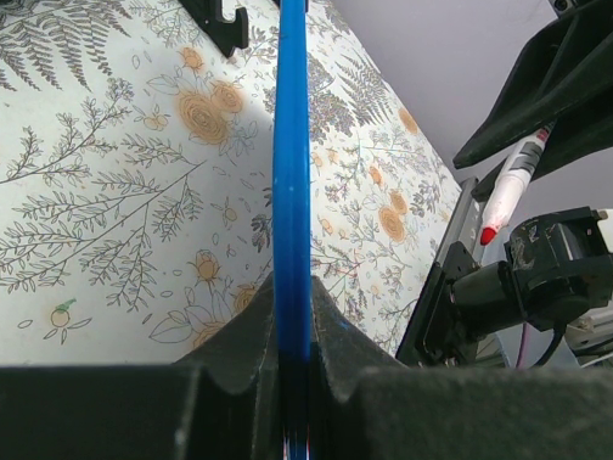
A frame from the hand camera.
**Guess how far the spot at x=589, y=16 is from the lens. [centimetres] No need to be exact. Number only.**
19

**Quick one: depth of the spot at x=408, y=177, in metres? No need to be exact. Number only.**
0.55

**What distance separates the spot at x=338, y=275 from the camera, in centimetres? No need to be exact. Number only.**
37

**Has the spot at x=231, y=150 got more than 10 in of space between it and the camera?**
yep

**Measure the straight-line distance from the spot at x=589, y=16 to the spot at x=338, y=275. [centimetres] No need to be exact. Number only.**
24

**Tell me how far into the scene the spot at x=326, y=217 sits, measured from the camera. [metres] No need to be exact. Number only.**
0.40

